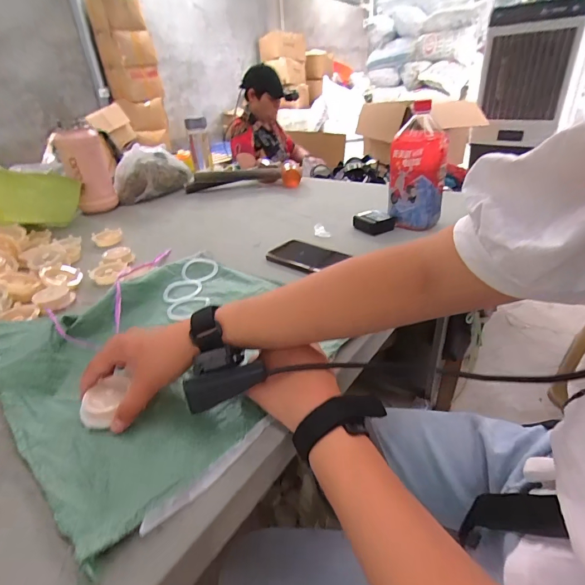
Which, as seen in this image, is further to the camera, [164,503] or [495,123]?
[495,123]

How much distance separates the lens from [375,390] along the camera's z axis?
3.416 ft

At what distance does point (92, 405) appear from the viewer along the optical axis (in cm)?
34.9

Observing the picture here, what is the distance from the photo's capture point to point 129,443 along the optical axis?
0.330 metres

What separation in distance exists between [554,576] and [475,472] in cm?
17.6

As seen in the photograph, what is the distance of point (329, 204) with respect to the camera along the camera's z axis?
858 millimetres

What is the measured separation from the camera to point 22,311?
0.517m

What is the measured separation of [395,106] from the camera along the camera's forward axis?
7.718 feet

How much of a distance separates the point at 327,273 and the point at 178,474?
0.206 meters

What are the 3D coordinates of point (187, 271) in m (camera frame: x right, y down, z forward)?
(-0.170, -0.034, 0.600)

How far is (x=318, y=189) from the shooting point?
3.203 ft

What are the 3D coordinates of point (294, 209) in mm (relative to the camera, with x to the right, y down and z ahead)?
(4, -191, 849)

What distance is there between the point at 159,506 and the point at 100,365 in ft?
0.470

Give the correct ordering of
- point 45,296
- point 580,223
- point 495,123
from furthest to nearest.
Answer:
point 495,123 > point 45,296 > point 580,223

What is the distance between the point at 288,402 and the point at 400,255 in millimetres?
164

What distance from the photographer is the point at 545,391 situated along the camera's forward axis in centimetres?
117.8

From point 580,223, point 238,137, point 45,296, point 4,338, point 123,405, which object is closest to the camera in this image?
point 580,223

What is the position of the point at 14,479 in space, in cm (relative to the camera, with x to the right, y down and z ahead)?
(-22.9, 15.4, 30.5)

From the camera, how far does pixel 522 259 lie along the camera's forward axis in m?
0.229

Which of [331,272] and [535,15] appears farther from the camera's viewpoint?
[535,15]

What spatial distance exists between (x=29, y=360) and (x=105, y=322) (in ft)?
0.305

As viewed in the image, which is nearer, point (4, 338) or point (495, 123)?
point (4, 338)

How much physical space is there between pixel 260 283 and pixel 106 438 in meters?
0.289
